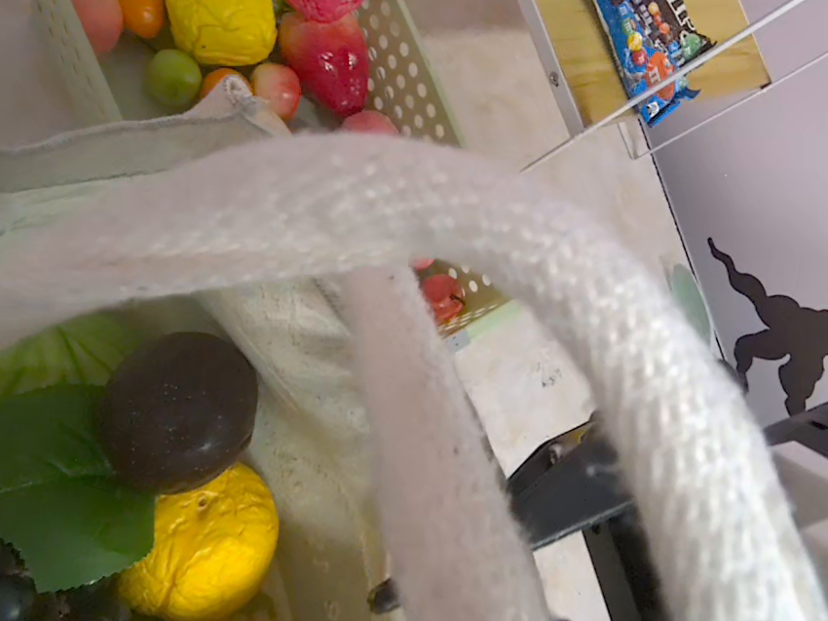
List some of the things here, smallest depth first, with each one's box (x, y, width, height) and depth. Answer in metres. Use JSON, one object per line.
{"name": "dark purple round fruit", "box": [95, 332, 162, 161], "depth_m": 0.254}
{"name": "pink round fruit", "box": [251, 62, 51, 61], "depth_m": 0.434}
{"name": "red fruit", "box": [279, 13, 90, 104], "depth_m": 0.452}

